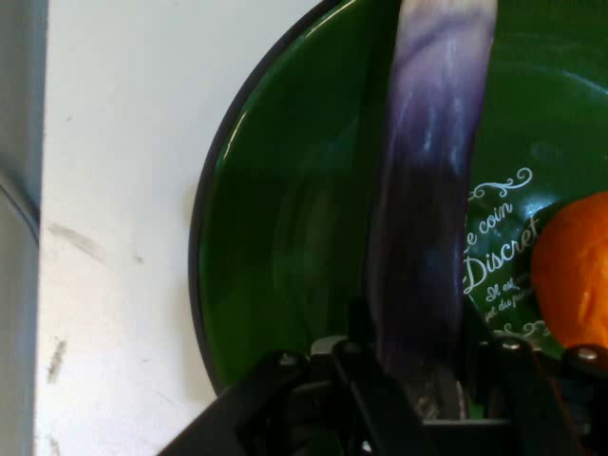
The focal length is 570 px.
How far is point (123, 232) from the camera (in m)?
0.246
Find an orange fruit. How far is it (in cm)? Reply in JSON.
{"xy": [576, 271], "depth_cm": 18.2}
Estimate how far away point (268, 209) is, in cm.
22.4
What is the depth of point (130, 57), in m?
0.241
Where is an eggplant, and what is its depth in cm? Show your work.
Location: (427, 218)
Endpoints: (382, 188), (467, 198)
Apparent size = √((467 - 382)² + (198 - 188)²) = 86 px
Real size ≈ 2.5 cm
Depth = focal length × real size / apparent size = 570 × 2.5 / 86 = 16.6 cm
